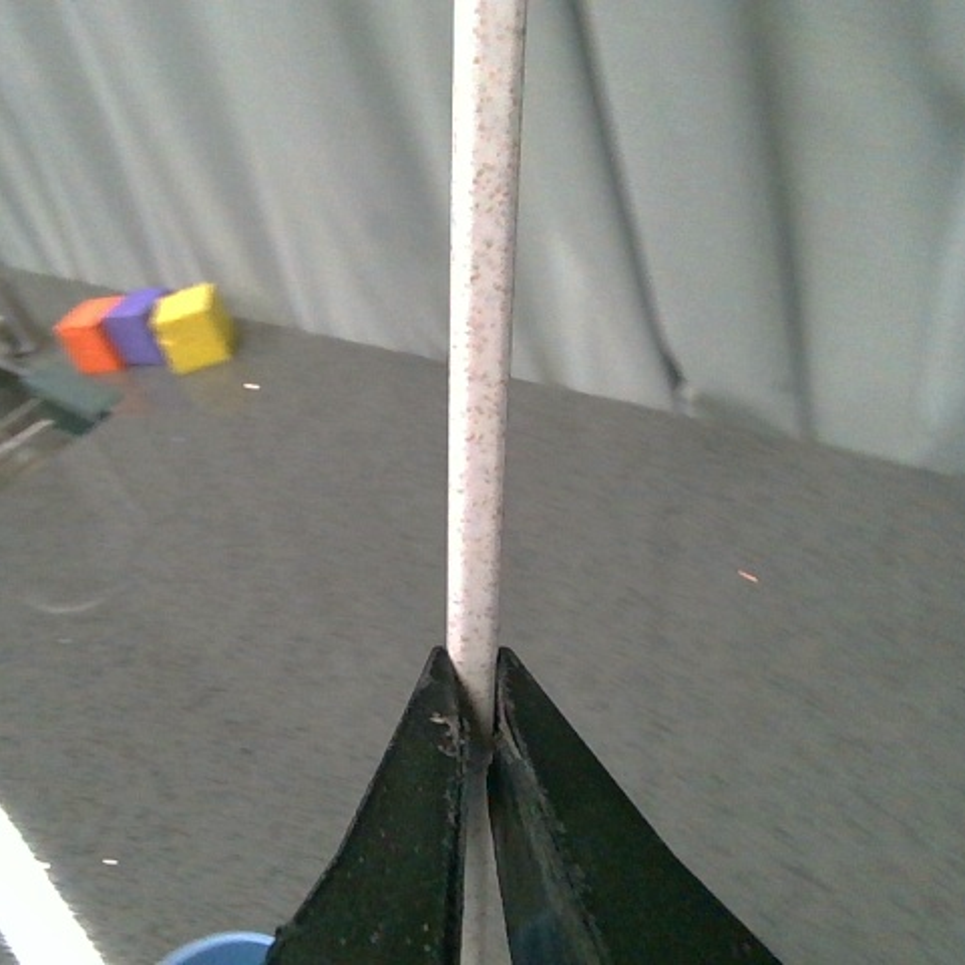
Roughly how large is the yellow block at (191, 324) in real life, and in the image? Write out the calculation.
Actual size ≈ 7.6 cm
Opposite edges: (181, 292), (205, 367)
Apparent size = sqrt((205 - 181)^2 + (367 - 292)^2) = 79 px
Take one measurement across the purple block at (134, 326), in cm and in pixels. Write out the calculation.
Actual size ≈ 7.3 cm
Opposite edges: (132, 365), (136, 292)
Apparent size = sqrt((136 - 132)^2 + (365 - 292)^2) = 73 px
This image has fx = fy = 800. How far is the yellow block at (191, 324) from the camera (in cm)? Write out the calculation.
Distance = focal length * actual size / apparent size = 800 * 7.6 / 79 = 77.0 cm
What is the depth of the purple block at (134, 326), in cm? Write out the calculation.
Distance = focal length * actual size / apparent size = 800 * 7.3 / 73 = 80.0 cm
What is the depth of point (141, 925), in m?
0.37
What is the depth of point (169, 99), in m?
0.69
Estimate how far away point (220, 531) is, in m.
0.59
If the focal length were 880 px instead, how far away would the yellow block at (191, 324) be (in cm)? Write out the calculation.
Distance = focal length * actual size / apparent size = 880 * 7.6 / 79 = 84.7 cm
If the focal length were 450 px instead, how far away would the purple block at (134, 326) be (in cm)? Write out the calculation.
Distance = focal length * actual size / apparent size = 450 * 7.3 / 73 = 45.0 cm
